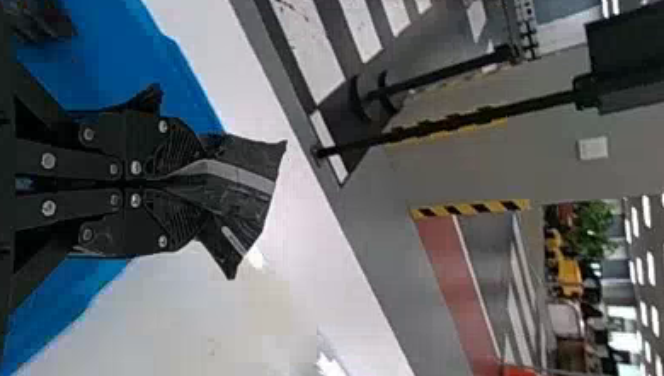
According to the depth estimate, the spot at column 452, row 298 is 134.8 inches from the camera.
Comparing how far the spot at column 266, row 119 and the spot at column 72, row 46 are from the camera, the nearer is the spot at column 72, row 46.
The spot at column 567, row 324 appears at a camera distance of 319.9 inches.
